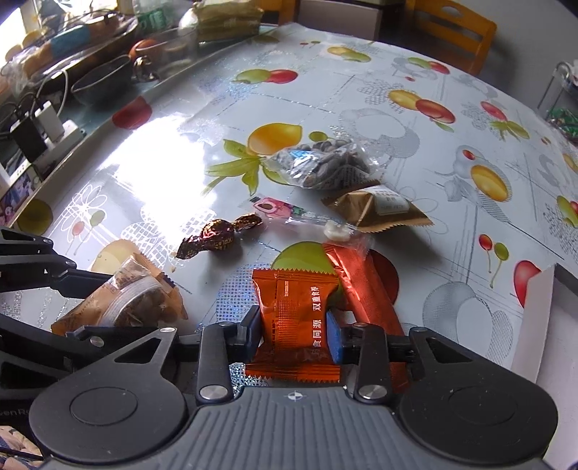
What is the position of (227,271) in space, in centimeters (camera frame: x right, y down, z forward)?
(-4.9, 1.8, 19.1)

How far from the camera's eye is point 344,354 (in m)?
0.092

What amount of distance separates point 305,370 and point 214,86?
0.380m

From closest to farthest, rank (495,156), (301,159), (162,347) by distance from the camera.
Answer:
(162,347)
(301,159)
(495,156)

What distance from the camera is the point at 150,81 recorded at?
0.321 metres

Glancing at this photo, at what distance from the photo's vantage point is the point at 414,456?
3.5 cm

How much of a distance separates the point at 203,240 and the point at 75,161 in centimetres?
22.9

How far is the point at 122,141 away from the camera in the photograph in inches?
10.65

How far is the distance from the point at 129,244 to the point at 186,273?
2.66 inches

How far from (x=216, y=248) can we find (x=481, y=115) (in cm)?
43.1

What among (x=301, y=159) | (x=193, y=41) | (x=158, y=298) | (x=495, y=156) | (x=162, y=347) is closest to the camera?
(x=162, y=347)

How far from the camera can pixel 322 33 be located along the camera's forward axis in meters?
0.473

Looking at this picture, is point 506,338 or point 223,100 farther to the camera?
point 223,100

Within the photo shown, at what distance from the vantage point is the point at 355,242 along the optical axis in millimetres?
191

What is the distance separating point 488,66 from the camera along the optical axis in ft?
2.725

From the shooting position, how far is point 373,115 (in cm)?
29.0

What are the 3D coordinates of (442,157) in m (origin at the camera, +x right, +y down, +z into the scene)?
(0.164, -0.100, 0.255)

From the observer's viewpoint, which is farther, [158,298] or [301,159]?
[301,159]

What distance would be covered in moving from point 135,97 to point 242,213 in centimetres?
34.5

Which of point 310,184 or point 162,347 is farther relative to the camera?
point 310,184

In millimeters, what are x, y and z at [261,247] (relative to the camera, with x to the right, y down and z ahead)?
(-25, 0, 201)

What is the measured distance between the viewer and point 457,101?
331 millimetres

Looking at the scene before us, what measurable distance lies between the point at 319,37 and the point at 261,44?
0.462 feet
